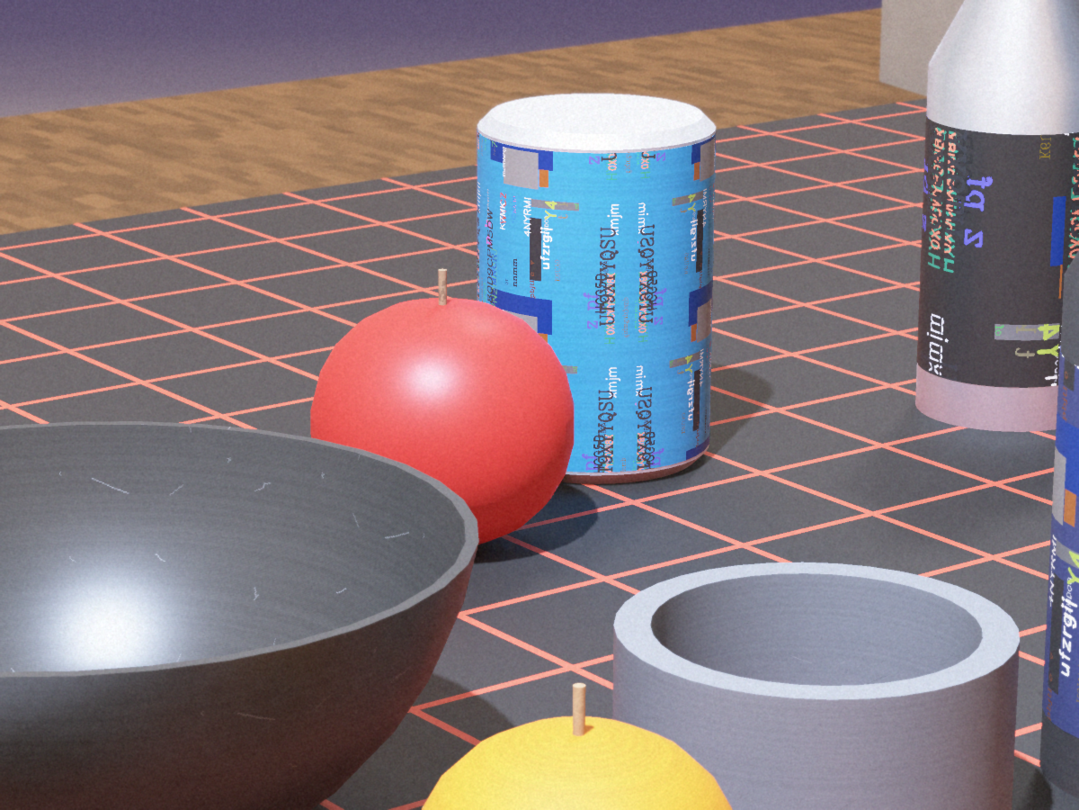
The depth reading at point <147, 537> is 33.0 inches.
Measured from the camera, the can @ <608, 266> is 39.6 inches away.
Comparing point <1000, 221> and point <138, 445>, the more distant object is point <1000, 221>.
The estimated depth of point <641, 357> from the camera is 40.0 inches.
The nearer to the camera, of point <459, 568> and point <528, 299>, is point <459, 568>.
